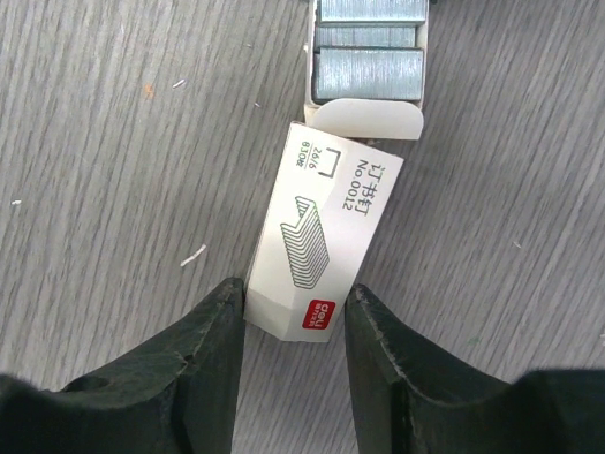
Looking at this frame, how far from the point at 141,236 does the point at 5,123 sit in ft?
0.154

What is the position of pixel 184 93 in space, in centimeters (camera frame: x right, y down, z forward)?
(-3.2, -3.6, 13.6)

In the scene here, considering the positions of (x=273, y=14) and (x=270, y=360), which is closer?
(x=273, y=14)

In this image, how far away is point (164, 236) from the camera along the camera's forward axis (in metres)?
0.145

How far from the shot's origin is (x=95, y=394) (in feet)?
0.216

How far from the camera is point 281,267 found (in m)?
0.129

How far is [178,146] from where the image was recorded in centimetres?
13.9

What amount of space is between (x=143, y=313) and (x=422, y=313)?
86 millimetres

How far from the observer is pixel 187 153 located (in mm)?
140

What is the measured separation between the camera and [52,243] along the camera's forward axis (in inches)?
5.65

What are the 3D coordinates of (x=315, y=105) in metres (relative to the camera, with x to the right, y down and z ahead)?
(0.003, -0.031, 0.128)

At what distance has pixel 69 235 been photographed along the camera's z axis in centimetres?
14.3

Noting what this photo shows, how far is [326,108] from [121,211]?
66 mm

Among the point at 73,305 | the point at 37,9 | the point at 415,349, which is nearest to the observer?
the point at 415,349

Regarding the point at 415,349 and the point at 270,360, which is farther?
the point at 270,360

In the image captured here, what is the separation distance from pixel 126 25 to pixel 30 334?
0.095 metres

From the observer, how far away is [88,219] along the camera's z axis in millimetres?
142

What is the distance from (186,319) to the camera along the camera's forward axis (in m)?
0.110

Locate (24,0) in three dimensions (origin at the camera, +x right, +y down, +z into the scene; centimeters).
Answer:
(-7.1, -5.8, 12.7)

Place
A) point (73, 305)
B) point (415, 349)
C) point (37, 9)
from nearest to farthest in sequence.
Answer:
1. point (415, 349)
2. point (37, 9)
3. point (73, 305)

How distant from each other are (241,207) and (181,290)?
0.031 metres

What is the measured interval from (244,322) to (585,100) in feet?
0.389
